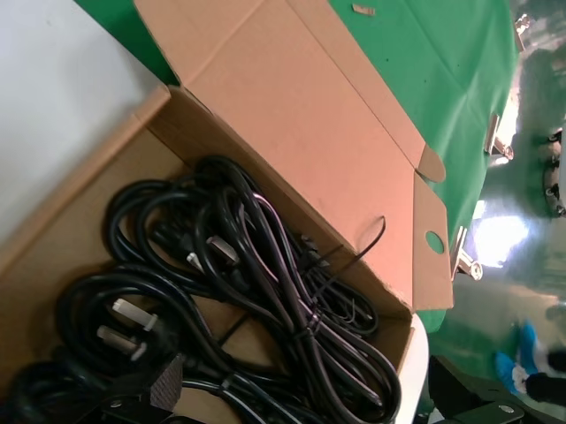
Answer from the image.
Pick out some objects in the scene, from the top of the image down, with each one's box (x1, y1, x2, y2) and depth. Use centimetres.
1. open cardboard box: [0, 0, 453, 388], 24.1 cm
2. green tablecloth: [77, 0, 518, 241], 46.6 cm
3. metal clip: [485, 114, 514, 161], 51.7 cm
4. black power cable: [55, 156, 401, 424], 18.4 cm
5. metal clip: [450, 227, 483, 281], 44.0 cm

